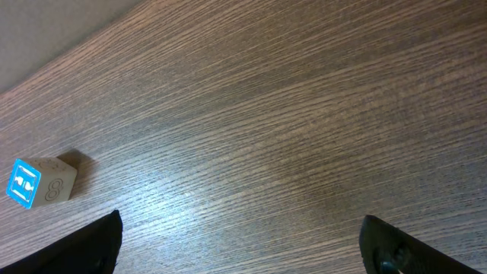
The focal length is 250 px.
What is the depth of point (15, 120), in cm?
23.1
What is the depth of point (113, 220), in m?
0.09
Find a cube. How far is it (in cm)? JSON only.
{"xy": [42, 177], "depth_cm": 18.1}
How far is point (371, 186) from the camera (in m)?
0.14
